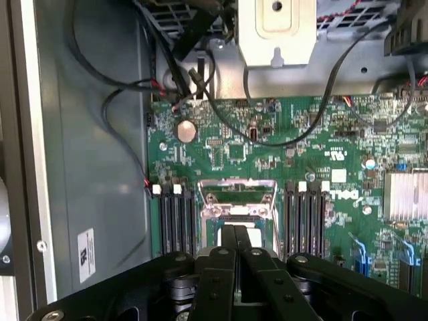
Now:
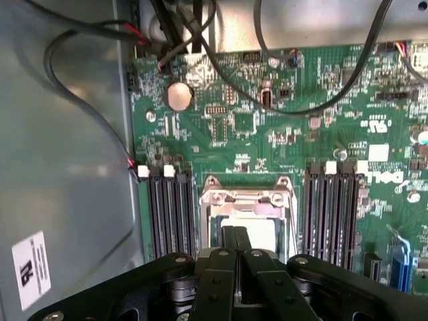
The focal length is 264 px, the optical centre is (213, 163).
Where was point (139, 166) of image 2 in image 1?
[153, 185]
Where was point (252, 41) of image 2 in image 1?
[242, 92]
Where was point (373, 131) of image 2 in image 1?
[334, 159]
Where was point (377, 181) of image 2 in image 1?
[339, 198]
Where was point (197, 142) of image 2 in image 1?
[199, 166]
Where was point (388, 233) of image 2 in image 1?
[350, 239]
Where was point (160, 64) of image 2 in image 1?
[174, 108]
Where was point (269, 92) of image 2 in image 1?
[255, 129]
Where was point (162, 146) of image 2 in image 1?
[171, 170]
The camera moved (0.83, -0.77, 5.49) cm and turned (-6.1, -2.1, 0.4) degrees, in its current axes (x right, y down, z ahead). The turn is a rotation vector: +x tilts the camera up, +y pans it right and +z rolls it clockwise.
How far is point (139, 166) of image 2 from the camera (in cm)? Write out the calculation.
Match in image 1: (153, 185)
Lens distortion: small
Without the rotation = (153, 185) rotated by (6.1, 2.1, -0.4) degrees = (163, 157)
Disparity in x = 163 − 139 = 24 px
Pixels from centre = 163 − 213 = -50 px
Depth = (focal length × move right − pixels from centre × move ahead) ÷ disparity = (264 × 0.83 − (-50) × 5.49) ÷ 24 = (219.12 − (-274.5)) ÷ 24 = 493.62 ÷ 24 = 20.6 cm
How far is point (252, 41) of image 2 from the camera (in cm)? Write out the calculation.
Match in image 1: (242, 92)
Lens distortion: small
Without the rotation = (242, 92) rotated by (6.1, 2.1, -0.4) degrees = (252, 60)
Disparity in y = 60 − 41 = 19 px
Pixels from centre = 60 − 163 = -103 px
Depth = (focal length × move down − pixels from centre × move ahead) ÷ disparity = (264 × (-0.77) − (-103) × 5.49) ÷ 19 = (-203.28 − (-565.47)) ÷ 19 = 362.19 ÷ 19 = 19.1 cm
